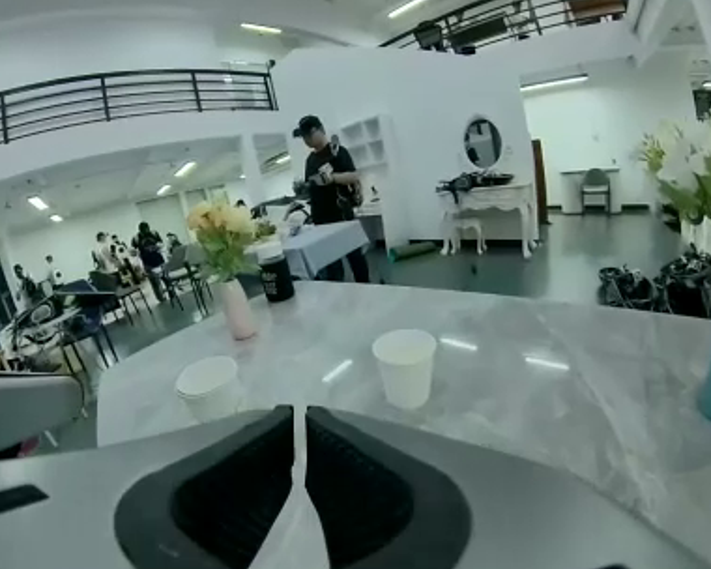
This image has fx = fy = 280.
The direct distance between the surface at (259,122) and the surface at (274,49) works out to 230cm.
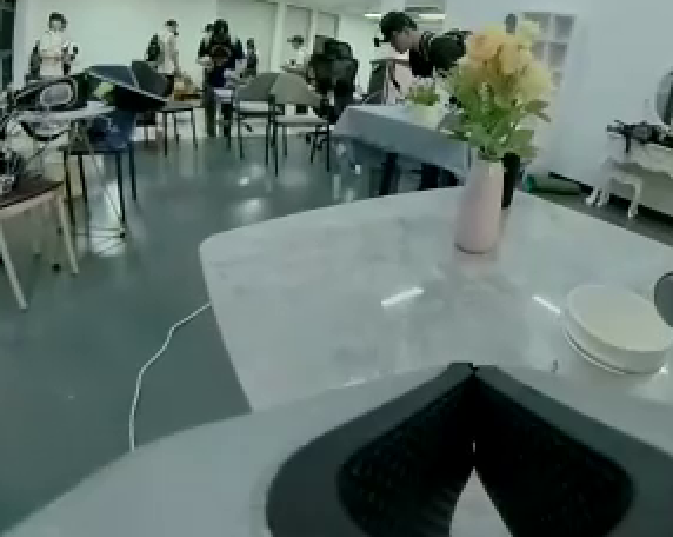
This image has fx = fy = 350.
The direct distance between the surface at (196,222) and the surface at (158,85) works out to 129cm.
